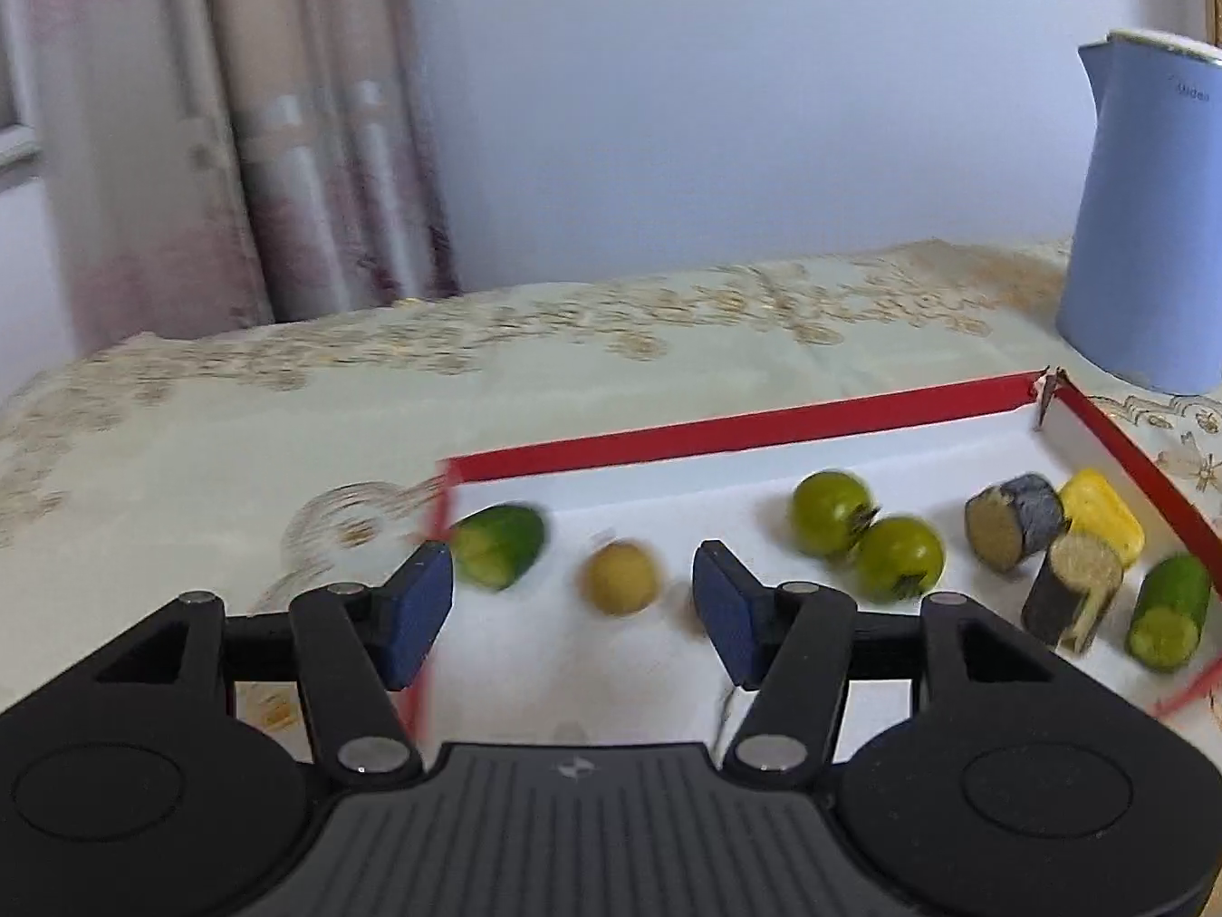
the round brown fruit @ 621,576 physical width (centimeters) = 3.0
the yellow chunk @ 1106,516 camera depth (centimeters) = 21.7
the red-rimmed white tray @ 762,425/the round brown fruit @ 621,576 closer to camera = round brown fruit
